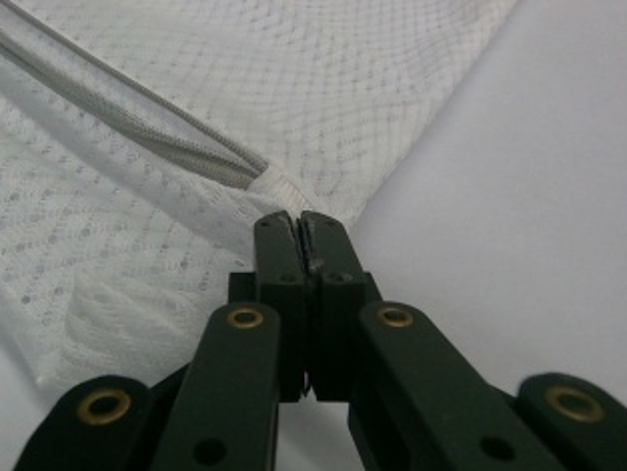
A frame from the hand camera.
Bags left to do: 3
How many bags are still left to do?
3 bags

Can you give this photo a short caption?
Black gripper at a white zippered item

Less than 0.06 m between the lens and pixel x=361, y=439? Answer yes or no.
No.

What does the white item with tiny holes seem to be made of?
It seems to be made of a thin mesh fabric.

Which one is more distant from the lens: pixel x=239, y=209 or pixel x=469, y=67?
Pixel x=469, y=67.

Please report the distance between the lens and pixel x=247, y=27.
0.207 m.

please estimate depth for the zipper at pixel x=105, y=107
0.155 m.

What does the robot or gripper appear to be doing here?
It seems to be gripping the end of a zipper, perhaps to open or close it.

